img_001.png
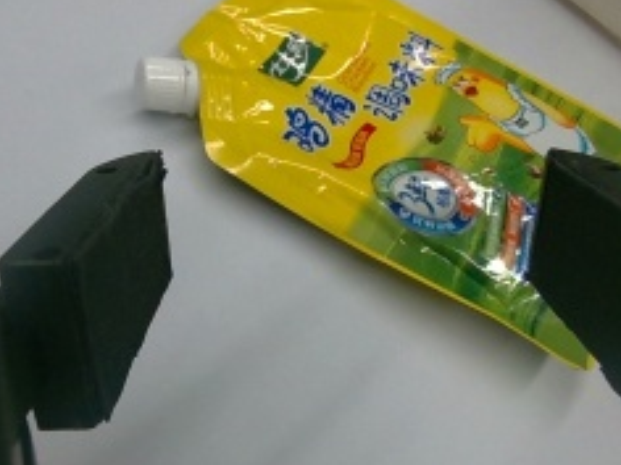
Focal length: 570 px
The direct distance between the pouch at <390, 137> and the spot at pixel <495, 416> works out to 116 millimetres.
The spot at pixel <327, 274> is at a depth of 212 millimetres.
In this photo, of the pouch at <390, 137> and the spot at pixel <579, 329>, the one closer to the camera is the spot at pixel <579, 329>.
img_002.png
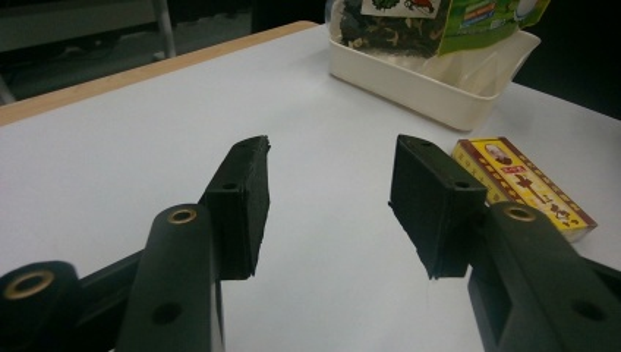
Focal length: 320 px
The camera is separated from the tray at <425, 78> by 358 millimetres.
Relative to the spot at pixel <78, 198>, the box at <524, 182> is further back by 41 millimetres.
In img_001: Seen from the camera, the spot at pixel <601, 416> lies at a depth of 211 millimetres.
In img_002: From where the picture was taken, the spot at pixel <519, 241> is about 66 millimetres away.
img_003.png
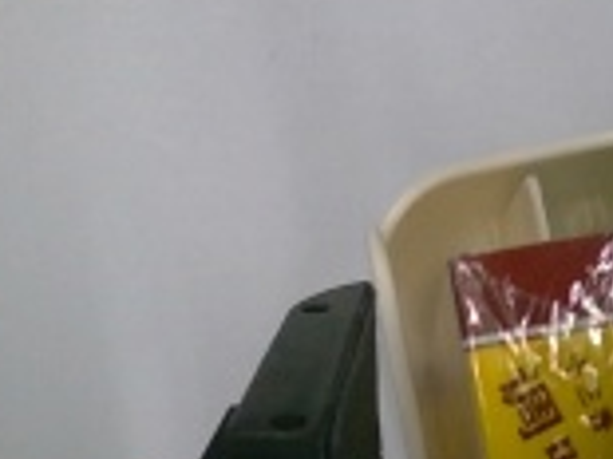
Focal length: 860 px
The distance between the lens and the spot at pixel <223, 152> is 246 millimetres.
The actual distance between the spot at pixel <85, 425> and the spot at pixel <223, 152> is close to 81 millimetres.
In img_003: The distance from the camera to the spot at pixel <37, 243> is 243 millimetres.
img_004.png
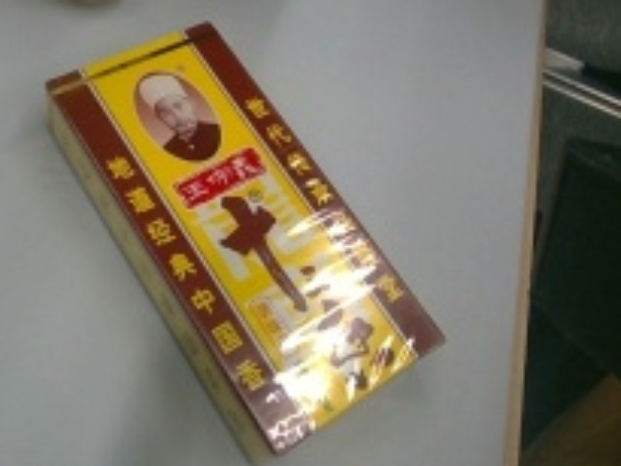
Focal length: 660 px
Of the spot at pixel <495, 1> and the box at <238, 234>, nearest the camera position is the box at <238, 234>.
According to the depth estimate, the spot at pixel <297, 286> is 179 millimetres from the camera.
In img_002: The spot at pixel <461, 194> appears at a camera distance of 79 millimetres.
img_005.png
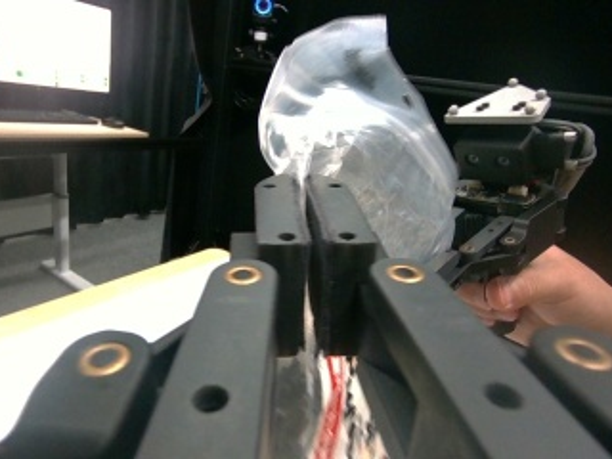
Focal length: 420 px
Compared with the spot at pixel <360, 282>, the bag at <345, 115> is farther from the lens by 58 millimetres.
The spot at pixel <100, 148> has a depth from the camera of 1207 millimetres.
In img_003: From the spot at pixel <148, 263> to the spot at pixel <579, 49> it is 137 millimetres.
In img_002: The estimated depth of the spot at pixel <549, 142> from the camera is 391 millimetres.
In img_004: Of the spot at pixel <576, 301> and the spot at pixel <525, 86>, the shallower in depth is the spot at pixel <576, 301>.
